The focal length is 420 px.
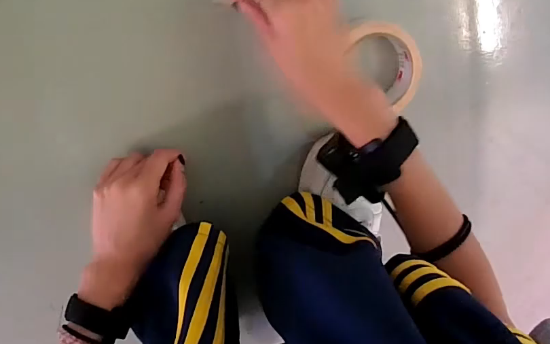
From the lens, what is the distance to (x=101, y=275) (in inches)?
12.99

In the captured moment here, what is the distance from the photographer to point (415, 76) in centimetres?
40.8

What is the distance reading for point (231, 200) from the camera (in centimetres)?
44.0

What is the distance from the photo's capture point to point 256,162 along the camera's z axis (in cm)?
42.6

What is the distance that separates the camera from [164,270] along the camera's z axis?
33.1 centimetres

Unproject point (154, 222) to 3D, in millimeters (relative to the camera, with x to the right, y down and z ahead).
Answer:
(-103, 44, 349)

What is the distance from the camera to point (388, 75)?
424 millimetres

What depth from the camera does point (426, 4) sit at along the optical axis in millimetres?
410

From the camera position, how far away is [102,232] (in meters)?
0.342

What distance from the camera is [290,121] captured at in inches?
16.41
